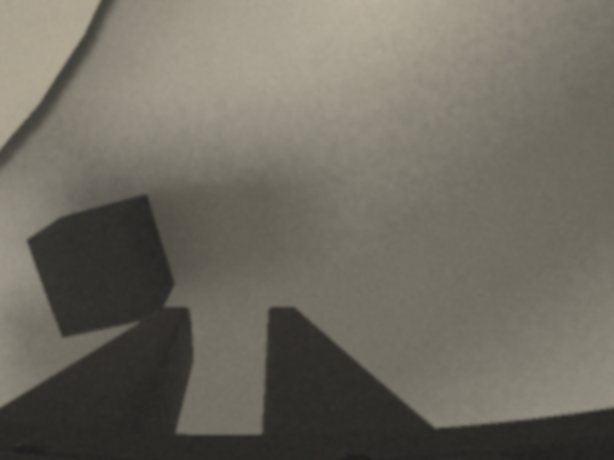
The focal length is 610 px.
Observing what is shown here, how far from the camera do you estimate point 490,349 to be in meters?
0.18

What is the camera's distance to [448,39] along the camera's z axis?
0.16m

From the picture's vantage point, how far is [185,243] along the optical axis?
171 mm

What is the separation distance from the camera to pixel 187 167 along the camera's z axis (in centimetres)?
16.5

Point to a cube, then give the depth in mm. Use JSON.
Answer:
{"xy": [103, 267], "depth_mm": 143}

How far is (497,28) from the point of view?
0.520ft

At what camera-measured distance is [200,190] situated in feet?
0.55

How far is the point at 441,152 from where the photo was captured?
0.17 metres

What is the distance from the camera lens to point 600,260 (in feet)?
0.58

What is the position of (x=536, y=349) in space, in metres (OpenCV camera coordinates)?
(0.073, 0.039, 0.184)
